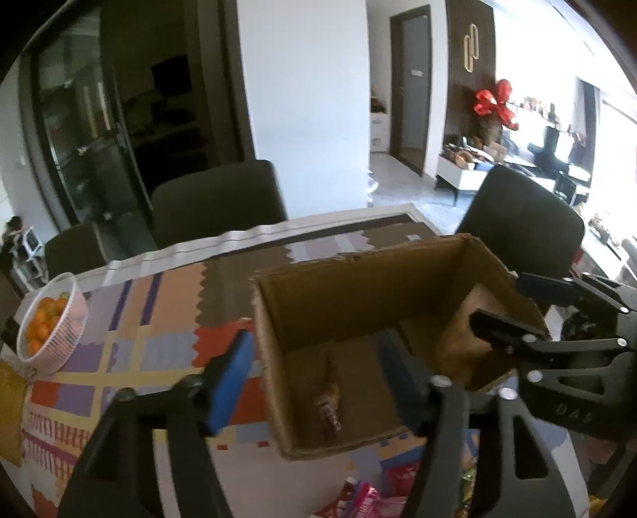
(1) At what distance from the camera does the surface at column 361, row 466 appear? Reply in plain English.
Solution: In this image, the depth of the surface at column 361, row 466 is roughly 7.8 inches.
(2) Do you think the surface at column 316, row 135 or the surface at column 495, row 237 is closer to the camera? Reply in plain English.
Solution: Of the surface at column 316, row 135 and the surface at column 495, row 237, the camera is closer to the surface at column 495, row 237.
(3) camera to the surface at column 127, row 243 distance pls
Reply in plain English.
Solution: The range from the camera to the surface at column 127, row 243 is 53.7 inches.
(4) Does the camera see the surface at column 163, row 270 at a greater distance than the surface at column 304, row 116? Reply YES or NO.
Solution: NO
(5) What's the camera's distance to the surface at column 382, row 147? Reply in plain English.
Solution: The scene depth at the surface at column 382, row 147 is 122.2 inches.
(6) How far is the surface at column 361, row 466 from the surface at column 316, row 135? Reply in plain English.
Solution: Taking depth into account, the surface at column 361, row 466 and the surface at column 316, row 135 are 49.7 inches apart.
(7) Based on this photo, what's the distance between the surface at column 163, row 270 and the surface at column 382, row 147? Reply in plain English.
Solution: The segment joining the surface at column 163, row 270 and the surface at column 382, row 147 has a length of 135.3 inches.
